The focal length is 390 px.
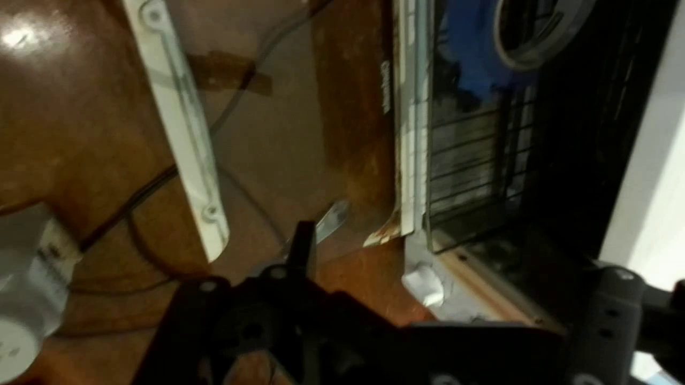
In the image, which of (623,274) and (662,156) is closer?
(623,274)

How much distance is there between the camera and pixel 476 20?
21.9cm

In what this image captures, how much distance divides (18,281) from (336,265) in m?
0.244

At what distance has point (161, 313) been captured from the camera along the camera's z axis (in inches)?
12.64

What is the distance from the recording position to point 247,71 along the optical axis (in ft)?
0.875

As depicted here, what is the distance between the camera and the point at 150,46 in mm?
204

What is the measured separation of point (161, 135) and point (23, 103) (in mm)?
73

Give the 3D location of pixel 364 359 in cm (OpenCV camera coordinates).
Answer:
(0.4, 3.3, 7.8)

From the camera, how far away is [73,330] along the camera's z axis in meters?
0.295

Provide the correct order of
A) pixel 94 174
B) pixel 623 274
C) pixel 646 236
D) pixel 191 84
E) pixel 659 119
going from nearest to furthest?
1. pixel 623 274
2. pixel 659 119
3. pixel 646 236
4. pixel 191 84
5. pixel 94 174

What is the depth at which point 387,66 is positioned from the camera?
0.932ft

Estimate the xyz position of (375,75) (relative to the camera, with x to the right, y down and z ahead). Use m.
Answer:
(0.024, -0.094, 0.308)

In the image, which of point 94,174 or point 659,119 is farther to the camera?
point 94,174

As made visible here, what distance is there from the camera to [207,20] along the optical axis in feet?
0.802

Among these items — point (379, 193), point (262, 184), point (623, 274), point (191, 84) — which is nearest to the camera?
point (623, 274)

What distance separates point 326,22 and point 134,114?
0.142m

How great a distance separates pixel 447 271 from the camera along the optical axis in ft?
1.041

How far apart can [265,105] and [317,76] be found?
0.043m

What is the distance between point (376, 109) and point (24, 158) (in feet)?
0.782

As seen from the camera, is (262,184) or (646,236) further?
(262,184)

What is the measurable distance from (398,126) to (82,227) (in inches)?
9.24

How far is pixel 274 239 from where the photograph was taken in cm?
33.5

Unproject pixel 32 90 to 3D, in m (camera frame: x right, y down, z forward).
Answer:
(-0.177, -0.059, 0.223)
